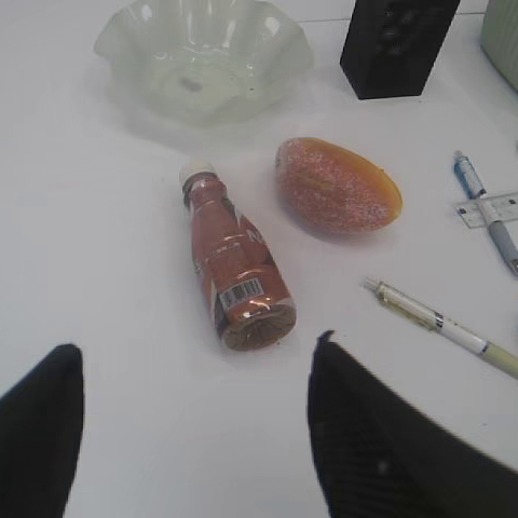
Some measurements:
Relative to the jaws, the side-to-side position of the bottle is 0.031 m to the right.
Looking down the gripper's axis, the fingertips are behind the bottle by 0.238 m.
